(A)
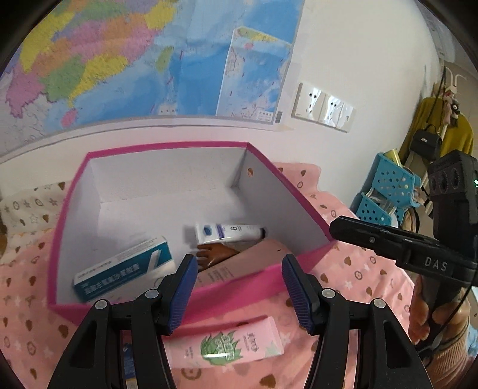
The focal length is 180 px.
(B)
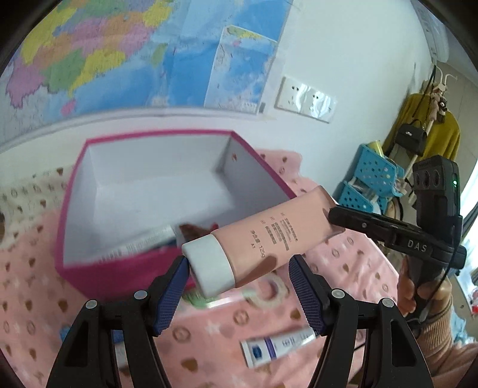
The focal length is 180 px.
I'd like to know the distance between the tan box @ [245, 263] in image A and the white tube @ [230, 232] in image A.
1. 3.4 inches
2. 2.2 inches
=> 2
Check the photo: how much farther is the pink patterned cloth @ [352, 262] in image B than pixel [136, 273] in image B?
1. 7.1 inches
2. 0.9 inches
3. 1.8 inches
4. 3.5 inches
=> 1
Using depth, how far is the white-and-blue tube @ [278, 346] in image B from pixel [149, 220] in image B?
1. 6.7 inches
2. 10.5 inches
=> 2
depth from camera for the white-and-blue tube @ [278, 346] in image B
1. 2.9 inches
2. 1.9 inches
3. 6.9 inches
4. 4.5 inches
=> 3
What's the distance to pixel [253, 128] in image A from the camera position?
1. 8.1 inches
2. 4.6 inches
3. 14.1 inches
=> 3
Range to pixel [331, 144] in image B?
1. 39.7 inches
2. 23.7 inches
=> 2
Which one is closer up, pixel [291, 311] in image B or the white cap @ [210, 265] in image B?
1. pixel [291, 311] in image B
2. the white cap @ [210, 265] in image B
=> 2
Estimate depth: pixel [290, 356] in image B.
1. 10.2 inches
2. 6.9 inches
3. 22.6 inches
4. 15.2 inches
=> 2
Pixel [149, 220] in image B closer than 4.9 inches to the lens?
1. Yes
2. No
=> 2
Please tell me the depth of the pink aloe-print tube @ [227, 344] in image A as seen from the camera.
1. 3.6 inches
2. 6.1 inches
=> 2
